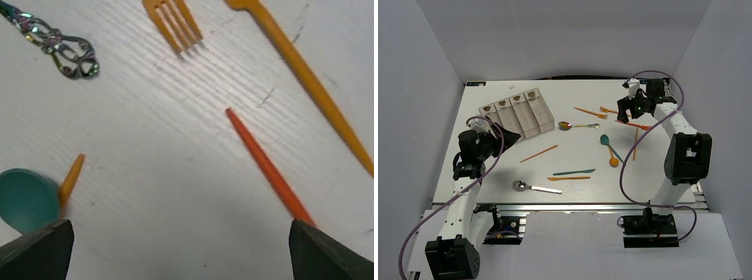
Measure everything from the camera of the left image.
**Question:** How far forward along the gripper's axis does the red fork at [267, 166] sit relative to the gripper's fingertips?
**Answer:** 9.0 cm along the approach axis.

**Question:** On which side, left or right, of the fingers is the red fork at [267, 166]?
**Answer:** Confirmed: right.

